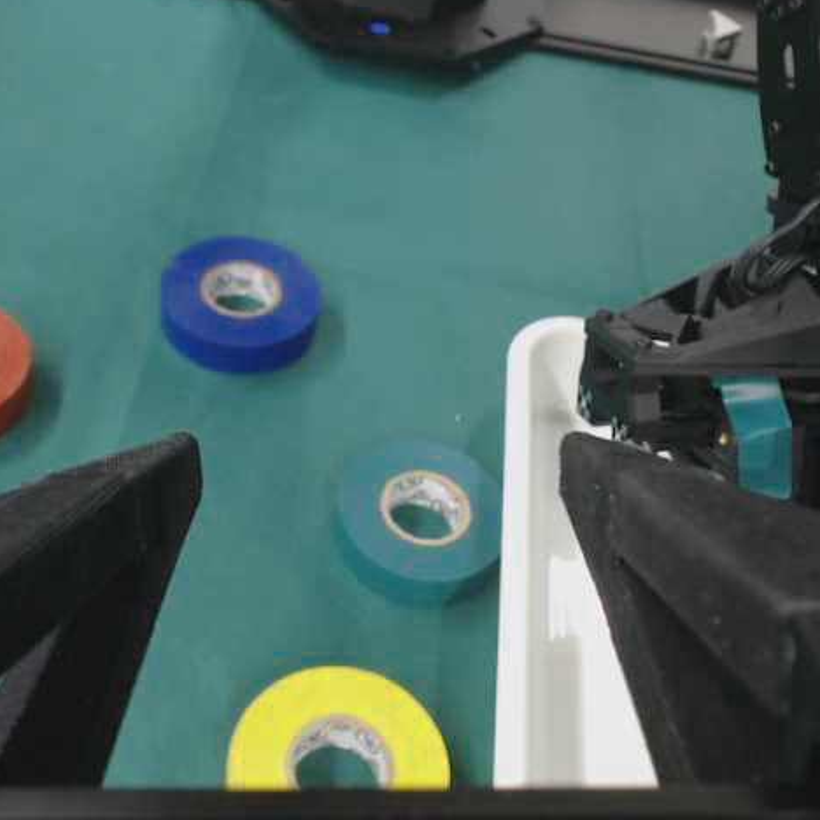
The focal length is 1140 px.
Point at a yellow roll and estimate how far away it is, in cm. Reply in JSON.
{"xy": [353, 710], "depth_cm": 38.2}
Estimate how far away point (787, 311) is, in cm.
33.5
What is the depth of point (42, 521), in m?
0.110
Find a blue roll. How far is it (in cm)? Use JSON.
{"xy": [240, 298], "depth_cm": 52.1}
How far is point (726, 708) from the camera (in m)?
0.119
